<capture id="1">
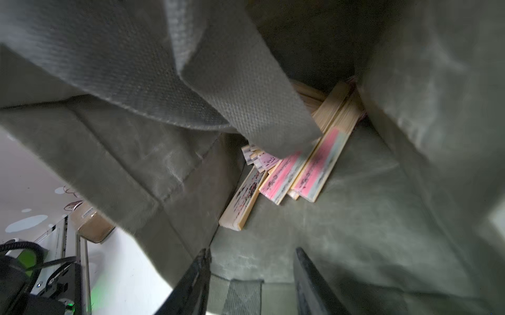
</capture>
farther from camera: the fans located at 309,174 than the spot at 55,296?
no
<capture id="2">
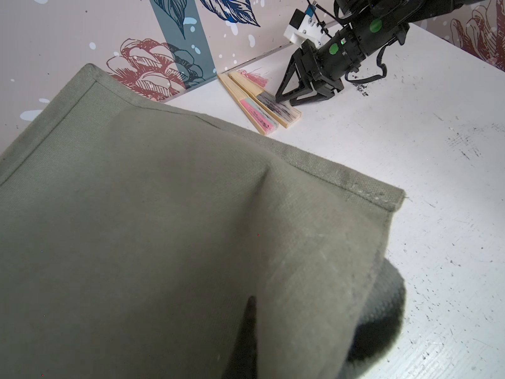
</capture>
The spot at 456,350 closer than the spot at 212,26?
yes
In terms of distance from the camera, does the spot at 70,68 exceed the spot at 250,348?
yes
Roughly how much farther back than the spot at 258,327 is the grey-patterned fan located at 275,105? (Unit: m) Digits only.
0.374
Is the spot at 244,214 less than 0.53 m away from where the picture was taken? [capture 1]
yes
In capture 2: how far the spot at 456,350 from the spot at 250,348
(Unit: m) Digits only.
0.338
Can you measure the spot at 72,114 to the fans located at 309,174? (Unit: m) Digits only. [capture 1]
0.234
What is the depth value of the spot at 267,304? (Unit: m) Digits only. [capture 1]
0.186
